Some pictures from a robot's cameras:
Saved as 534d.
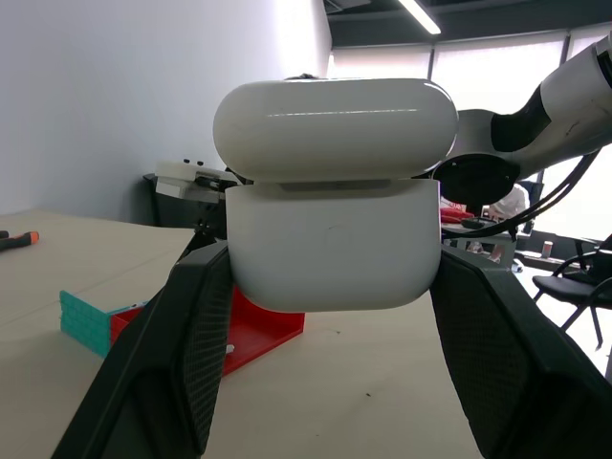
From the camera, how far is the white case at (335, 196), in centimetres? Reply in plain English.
That's 8.6 cm.

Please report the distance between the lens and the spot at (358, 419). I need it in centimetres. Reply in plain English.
Looks like 26.0 cm.

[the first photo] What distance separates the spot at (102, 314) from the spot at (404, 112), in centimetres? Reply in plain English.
Just about 30.8 cm.

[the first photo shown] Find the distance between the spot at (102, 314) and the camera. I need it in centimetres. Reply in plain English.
Maybe 30.3 cm.

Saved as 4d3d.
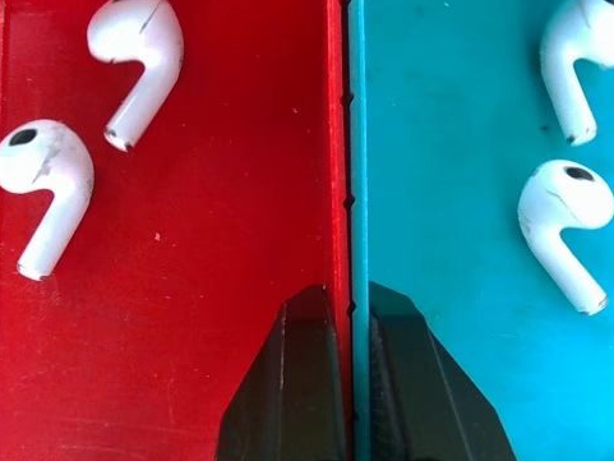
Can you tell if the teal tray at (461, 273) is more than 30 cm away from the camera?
Nope

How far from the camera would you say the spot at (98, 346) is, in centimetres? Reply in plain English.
Roughly 13.8 cm.

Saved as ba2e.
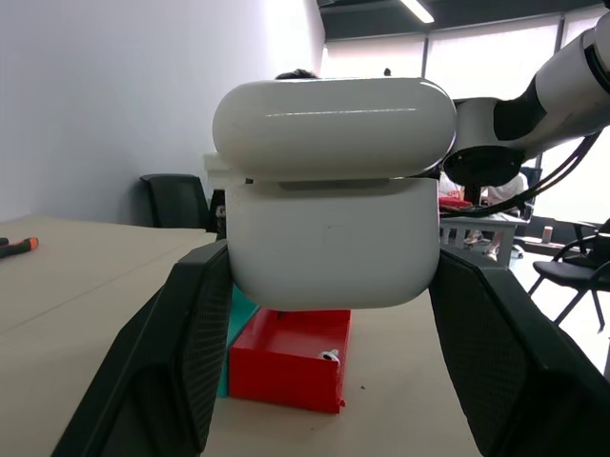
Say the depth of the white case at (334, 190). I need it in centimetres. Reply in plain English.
Its depth is about 8.6 cm.

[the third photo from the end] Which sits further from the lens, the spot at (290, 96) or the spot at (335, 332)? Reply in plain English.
The spot at (335, 332) is farther.

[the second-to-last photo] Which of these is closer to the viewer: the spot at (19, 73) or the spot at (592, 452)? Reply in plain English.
The closer one is the spot at (592, 452).

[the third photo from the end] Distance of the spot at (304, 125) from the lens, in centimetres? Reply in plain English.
Around 7.3 cm.

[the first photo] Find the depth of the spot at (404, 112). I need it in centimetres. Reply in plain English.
The camera is 7.3 cm from the spot at (404, 112).

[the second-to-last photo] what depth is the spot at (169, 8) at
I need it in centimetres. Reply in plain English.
About 14.7 cm.

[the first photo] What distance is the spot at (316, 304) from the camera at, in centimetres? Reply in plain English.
8.9 cm.

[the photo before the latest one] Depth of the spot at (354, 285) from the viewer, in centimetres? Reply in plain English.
Roughly 8.0 cm.

